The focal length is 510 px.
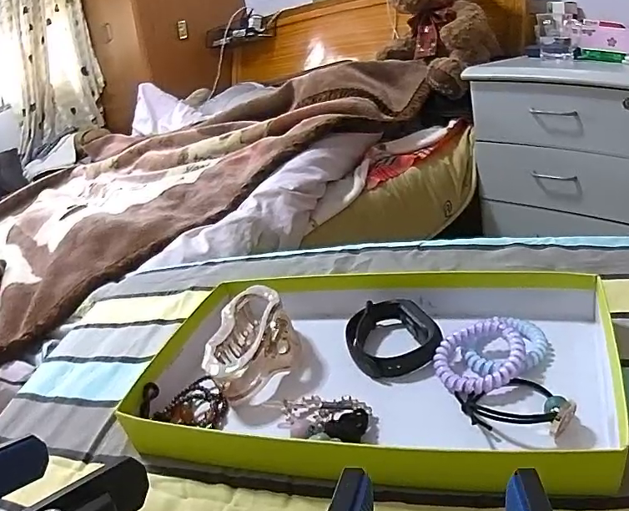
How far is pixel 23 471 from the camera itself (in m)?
0.17

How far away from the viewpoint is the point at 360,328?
32.4 cm

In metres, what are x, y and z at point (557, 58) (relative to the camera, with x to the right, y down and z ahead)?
(0.523, -0.479, 1.034)

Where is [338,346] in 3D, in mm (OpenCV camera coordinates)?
(15, 60, 334)

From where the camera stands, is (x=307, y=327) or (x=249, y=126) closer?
(x=307, y=327)

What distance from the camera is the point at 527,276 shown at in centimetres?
30.7

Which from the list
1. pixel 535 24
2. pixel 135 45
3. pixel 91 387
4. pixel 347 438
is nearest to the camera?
pixel 347 438

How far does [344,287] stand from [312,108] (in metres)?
0.87

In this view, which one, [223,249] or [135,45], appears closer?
[223,249]

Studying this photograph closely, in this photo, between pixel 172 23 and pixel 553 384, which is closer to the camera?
pixel 553 384

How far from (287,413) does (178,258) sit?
0.48 metres

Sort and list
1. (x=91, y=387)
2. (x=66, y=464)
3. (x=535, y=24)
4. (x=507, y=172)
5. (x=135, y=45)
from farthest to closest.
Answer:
(x=135, y=45) → (x=535, y=24) → (x=507, y=172) → (x=91, y=387) → (x=66, y=464)

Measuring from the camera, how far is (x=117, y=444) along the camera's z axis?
302mm

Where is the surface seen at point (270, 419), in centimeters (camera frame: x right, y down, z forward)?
(-2.7, 9.3, 28.7)

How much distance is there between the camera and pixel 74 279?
71.6cm

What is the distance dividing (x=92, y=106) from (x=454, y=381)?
2814 mm

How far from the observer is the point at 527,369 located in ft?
0.88

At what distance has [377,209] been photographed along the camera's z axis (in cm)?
98.5

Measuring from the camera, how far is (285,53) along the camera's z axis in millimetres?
2034

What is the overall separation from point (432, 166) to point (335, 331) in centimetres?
79.3

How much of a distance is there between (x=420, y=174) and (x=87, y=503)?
99.5 cm

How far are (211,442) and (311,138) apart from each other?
775mm

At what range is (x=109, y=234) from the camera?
843 mm
